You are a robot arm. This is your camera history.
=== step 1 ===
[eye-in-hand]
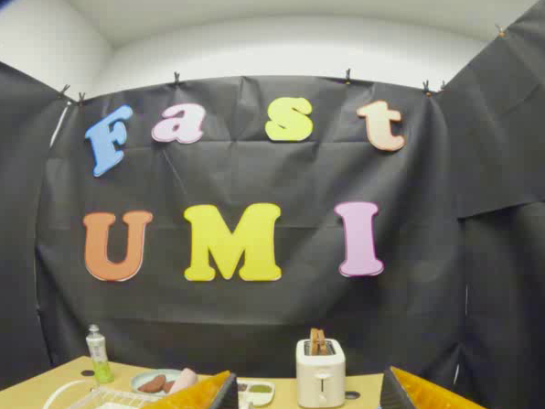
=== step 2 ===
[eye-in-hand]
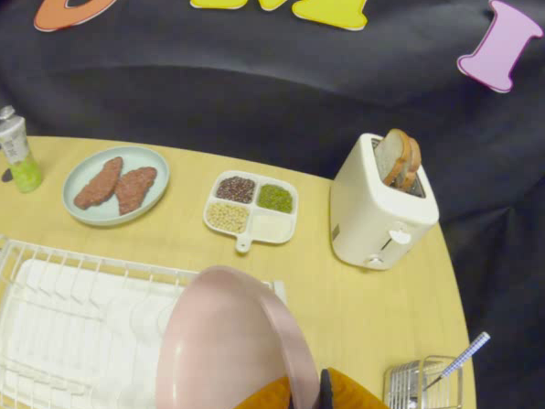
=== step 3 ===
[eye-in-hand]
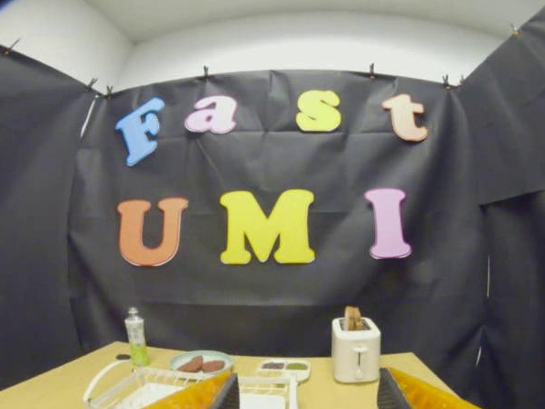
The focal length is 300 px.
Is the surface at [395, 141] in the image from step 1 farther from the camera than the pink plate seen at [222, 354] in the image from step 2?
Yes.
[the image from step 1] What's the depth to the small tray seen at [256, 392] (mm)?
641
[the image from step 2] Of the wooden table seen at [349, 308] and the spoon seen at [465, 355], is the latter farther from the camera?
No.
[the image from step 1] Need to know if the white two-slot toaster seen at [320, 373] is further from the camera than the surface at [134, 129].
No.
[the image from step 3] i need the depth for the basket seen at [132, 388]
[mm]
519
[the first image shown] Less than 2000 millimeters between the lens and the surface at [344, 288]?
Yes.
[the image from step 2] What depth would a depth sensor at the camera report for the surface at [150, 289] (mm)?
387
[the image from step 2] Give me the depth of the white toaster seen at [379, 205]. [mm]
406
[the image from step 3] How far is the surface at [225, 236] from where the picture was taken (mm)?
1080
